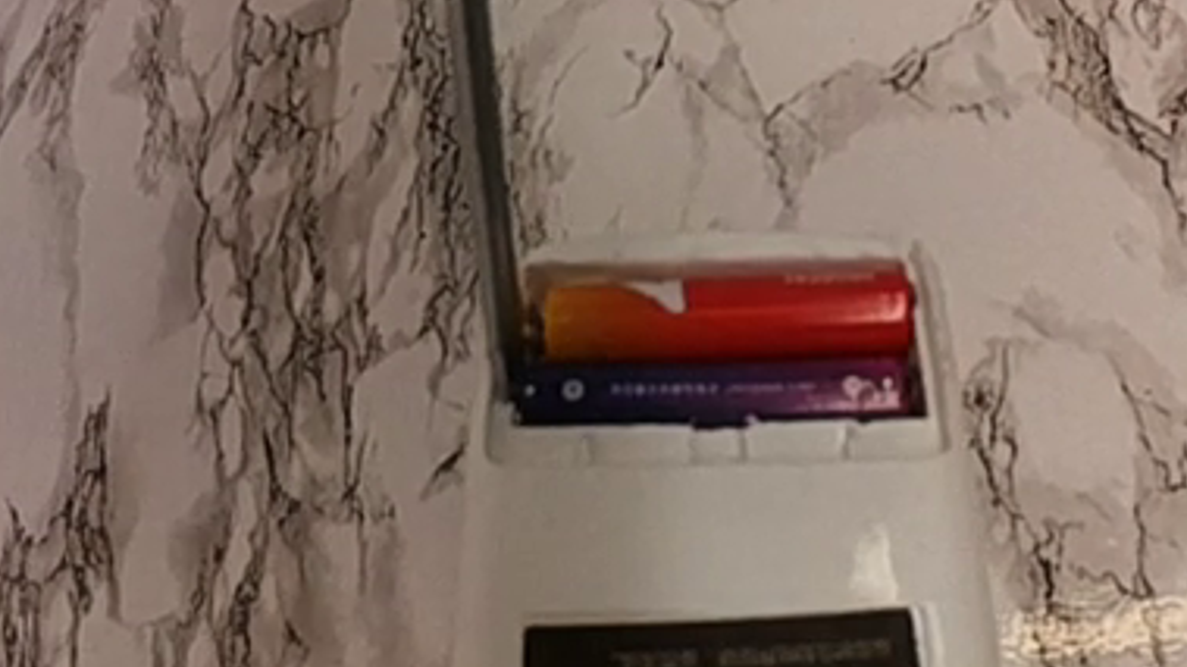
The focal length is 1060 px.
width of the red battery located at [822, 311]: 1.0 cm
real distance the dark blue-purple battery located at [712, 396] to the red battery located at [822, 311]: 1.7 cm
length of the red battery located at [822, 311]: 4.3 cm
